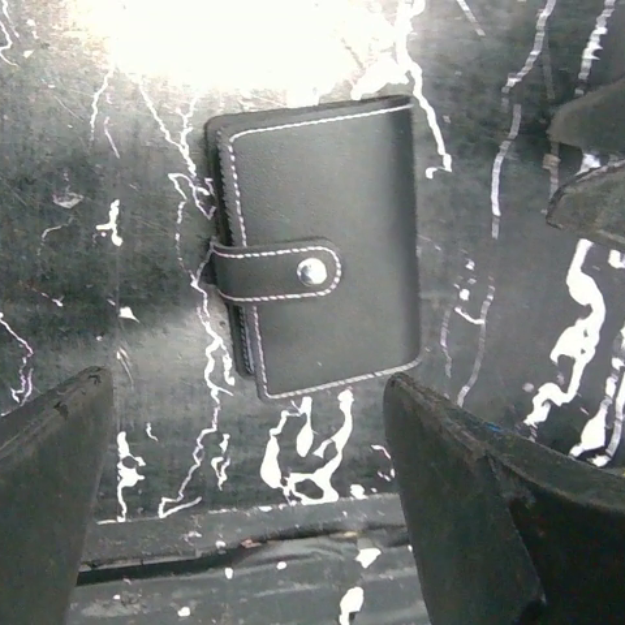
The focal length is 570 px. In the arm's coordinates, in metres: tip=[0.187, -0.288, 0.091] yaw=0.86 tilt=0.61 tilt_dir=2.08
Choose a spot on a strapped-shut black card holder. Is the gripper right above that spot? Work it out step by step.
Strapped-shut black card holder: pixel (318, 267)
Spot straight below the gripper: (201, 302)
Error right in the image ~ 0.036 m
Error up in the image ~ 0.019 m
Image right, in the arm's axes = (cos(yaw), sin(yaw)) = (cos(0.86), sin(0.86)) = (0.652, 0.758)
Image up, in the arm's axes = (-sin(yaw), cos(yaw)) = (-0.758, 0.652)
Move = error right * image right + error up * image up = 0.036 * (0.652, 0.758) + 0.019 * (-0.758, 0.652) = (0.009, 0.040) m
New position = tip + move = (0.187, -0.288) + (0.009, 0.040) = (0.196, -0.248) m
Length of the move = sqrt(0.009**2 + 0.040**2) = 0.041 m
Lined up (within 0.02 m)? 0.041 >= 0.02, so no
